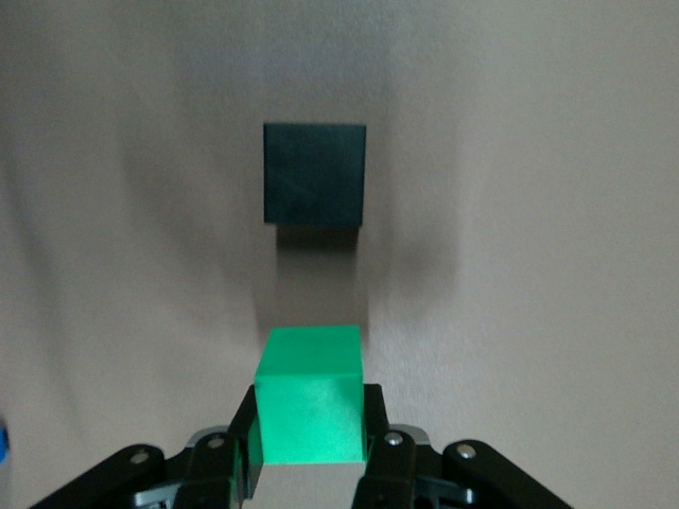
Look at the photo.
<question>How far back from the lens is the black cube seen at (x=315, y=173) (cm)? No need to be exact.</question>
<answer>Approx. 14 centimeters</answer>
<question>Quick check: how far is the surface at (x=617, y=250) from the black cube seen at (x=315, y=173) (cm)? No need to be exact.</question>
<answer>Approx. 14 centimeters</answer>
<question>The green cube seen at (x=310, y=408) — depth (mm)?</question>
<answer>Approx. 130 millimeters</answer>
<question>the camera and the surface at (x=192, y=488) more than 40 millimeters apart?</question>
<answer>Yep</answer>
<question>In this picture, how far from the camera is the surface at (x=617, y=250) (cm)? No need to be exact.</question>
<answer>Approx. 17 centimeters</answer>
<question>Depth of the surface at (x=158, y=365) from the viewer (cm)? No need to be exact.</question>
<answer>Approx. 19 centimeters</answer>
